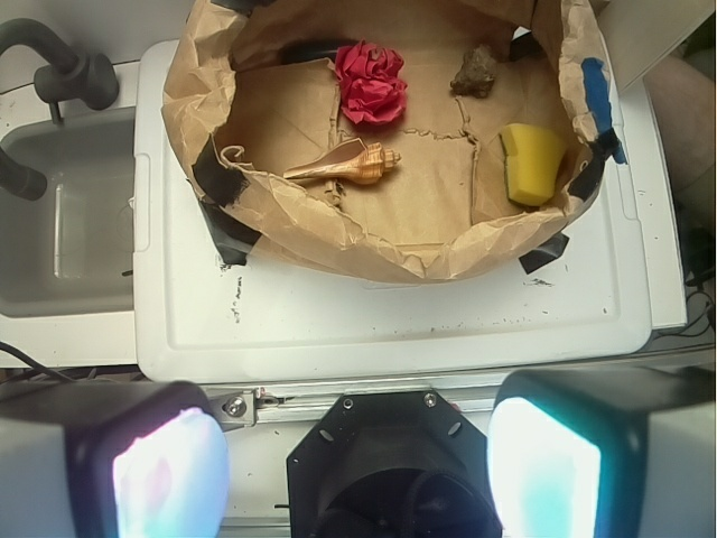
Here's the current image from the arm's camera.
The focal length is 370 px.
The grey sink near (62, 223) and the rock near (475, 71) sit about 39.9 cm from each other.
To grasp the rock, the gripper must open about 2.7 cm.
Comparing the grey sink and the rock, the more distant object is the grey sink.
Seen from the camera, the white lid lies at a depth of 27.8 cm.
